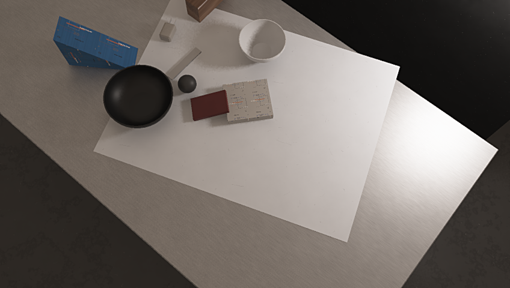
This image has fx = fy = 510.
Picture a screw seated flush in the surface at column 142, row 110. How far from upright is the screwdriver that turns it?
About 0 deg

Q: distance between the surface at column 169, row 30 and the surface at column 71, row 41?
About 22.3cm

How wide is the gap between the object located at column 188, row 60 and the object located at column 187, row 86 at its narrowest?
About 2.4cm

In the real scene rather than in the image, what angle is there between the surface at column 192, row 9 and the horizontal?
About 90 deg

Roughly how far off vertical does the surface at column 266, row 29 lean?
About 28 deg

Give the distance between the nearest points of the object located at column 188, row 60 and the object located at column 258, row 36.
About 9.9cm

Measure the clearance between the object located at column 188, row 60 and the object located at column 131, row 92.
About 3.1cm

